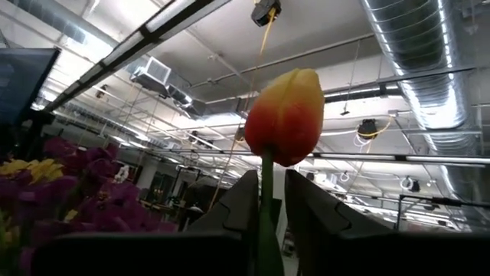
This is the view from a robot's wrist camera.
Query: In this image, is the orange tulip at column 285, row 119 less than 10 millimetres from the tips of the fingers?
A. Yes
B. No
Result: B
